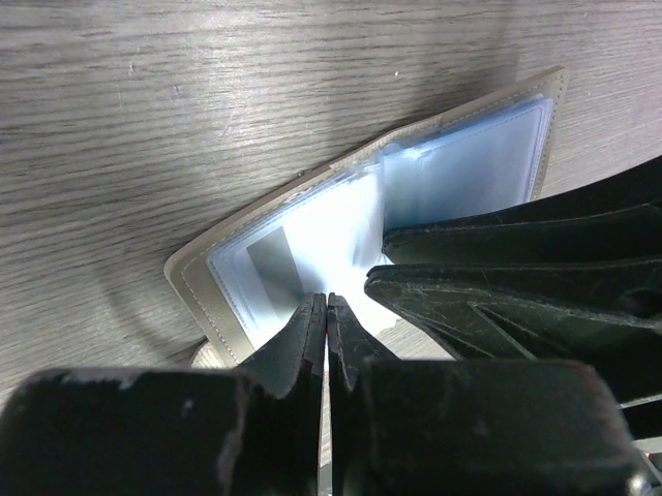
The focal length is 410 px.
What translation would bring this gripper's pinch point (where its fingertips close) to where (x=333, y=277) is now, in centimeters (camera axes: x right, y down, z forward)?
(0.4, -0.8, 0.2)

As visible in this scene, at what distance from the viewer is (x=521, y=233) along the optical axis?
132mm

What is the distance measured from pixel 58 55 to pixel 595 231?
14.2 centimetres

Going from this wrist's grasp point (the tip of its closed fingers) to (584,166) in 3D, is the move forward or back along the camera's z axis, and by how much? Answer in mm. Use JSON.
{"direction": "forward", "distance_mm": 113}

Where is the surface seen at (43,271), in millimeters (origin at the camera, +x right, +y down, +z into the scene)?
(-67, 5, 93)

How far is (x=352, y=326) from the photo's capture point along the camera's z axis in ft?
0.35

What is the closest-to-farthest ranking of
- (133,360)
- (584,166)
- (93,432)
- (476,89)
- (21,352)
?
(93,432), (21,352), (133,360), (476,89), (584,166)

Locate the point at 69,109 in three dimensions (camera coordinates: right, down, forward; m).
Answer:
(-0.052, -0.028, 0.079)

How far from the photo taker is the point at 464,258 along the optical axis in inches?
5.82

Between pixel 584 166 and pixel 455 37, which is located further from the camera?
pixel 584 166

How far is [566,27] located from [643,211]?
96 millimetres

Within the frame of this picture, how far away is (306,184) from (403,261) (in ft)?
0.18

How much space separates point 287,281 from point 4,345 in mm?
78

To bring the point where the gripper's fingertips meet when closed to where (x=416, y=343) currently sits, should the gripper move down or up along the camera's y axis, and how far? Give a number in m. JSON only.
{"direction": "down", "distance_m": 0.040}

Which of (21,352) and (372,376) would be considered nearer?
(372,376)

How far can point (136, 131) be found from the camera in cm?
8.9

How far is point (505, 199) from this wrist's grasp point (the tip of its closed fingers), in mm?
90

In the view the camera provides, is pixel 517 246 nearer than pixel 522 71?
Yes

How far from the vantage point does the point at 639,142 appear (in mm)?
302

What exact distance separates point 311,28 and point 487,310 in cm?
9.5

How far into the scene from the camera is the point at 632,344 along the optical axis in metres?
0.11

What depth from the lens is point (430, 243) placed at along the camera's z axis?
5.83 inches

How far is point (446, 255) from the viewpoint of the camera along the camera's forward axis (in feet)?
0.49

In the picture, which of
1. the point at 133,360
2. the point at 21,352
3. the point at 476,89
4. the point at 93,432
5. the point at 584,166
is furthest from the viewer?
the point at 584,166

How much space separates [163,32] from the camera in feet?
0.27

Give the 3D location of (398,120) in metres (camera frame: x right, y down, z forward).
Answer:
(0.022, -0.044, 0.136)
